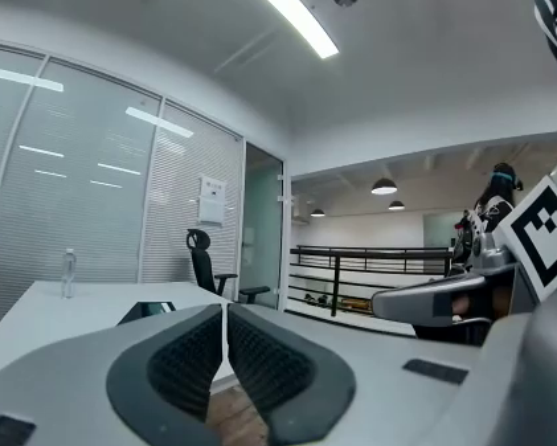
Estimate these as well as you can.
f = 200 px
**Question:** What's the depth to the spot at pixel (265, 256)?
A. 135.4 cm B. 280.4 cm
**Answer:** B.

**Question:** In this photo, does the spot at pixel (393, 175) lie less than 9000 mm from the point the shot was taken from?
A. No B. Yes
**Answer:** B.

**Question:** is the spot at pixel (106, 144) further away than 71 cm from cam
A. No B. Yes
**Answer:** B.

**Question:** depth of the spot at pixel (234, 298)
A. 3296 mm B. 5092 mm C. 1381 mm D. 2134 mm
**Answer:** D.

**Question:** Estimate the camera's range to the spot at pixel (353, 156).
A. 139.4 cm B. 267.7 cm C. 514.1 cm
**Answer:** B.

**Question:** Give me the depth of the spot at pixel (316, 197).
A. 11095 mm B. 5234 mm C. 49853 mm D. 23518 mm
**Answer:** B.

